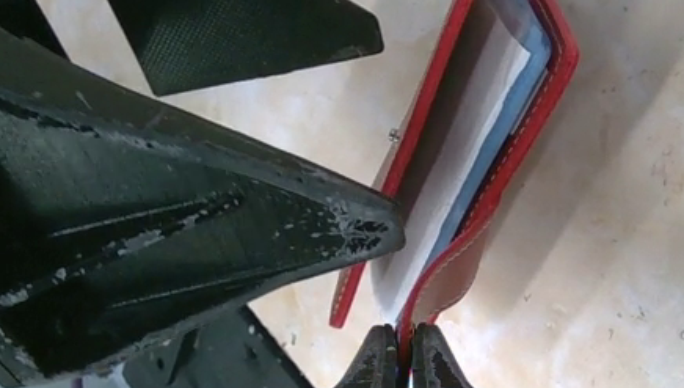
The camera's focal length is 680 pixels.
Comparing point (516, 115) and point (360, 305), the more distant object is point (360, 305).
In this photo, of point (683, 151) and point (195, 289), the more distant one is point (683, 151).
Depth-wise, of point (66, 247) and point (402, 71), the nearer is point (66, 247).
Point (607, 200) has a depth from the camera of 19.6 cm.
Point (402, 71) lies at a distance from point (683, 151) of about 10.7 cm.
